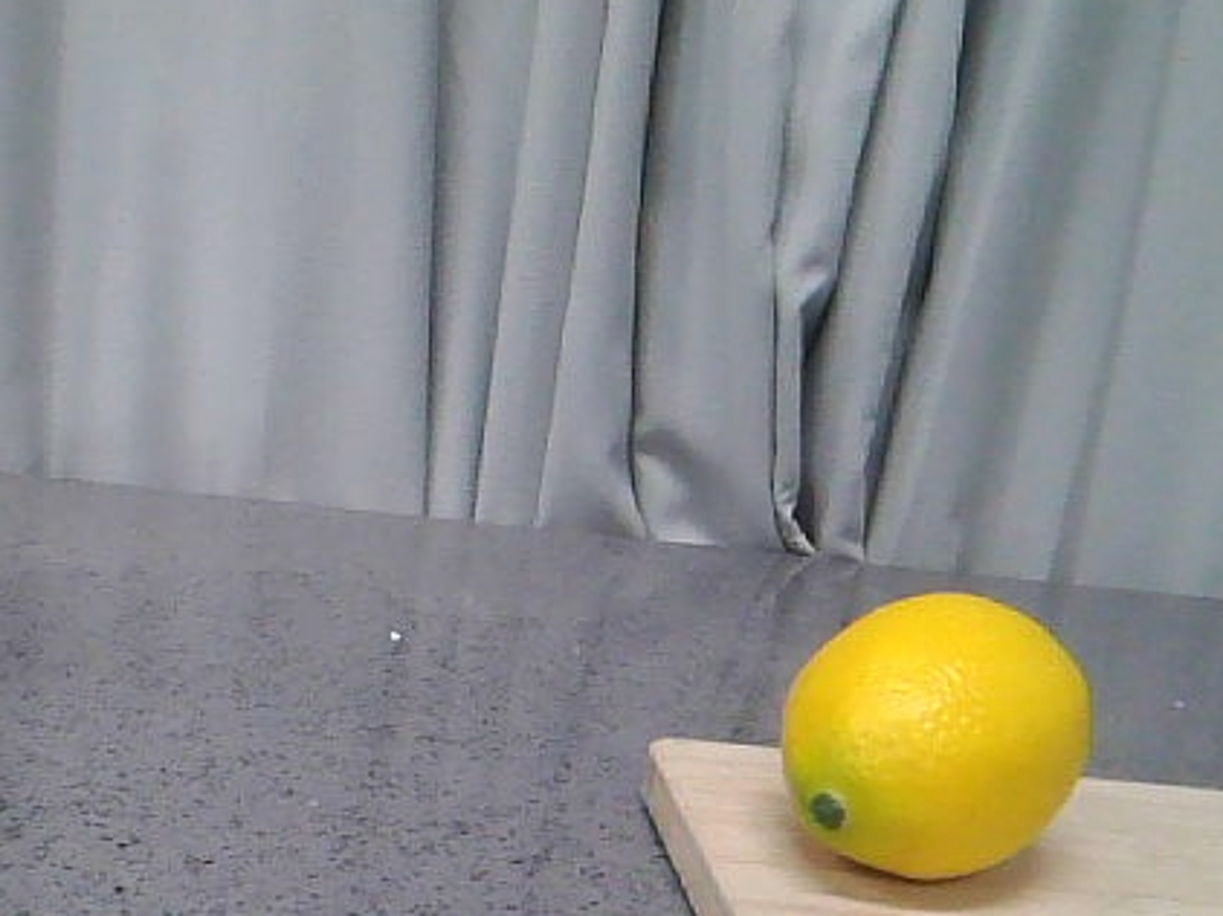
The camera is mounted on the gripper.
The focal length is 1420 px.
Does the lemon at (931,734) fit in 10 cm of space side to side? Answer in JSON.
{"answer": true}
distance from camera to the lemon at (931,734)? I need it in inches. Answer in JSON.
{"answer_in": 12.9}
